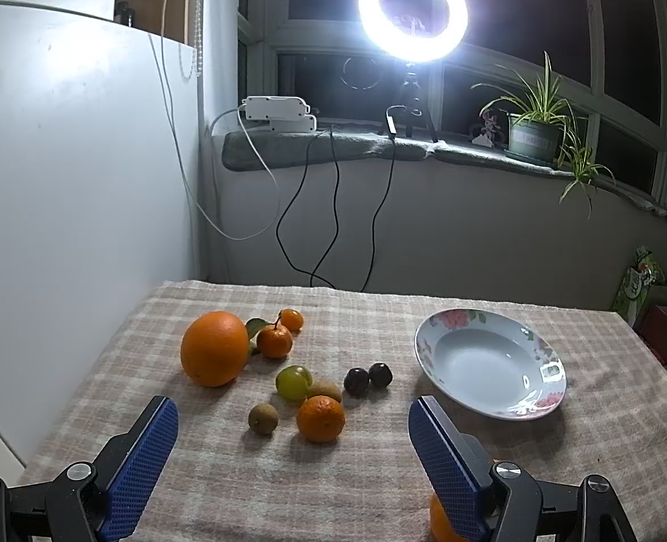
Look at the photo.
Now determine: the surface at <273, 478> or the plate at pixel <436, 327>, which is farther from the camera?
the plate at pixel <436, 327>
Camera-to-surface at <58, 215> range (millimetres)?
269 mm
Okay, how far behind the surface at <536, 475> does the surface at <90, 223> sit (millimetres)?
100 mm
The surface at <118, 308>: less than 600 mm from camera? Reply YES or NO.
YES
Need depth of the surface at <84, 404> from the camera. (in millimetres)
260 mm
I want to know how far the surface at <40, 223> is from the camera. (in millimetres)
242 mm
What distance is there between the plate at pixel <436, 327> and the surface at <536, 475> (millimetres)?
201 mm
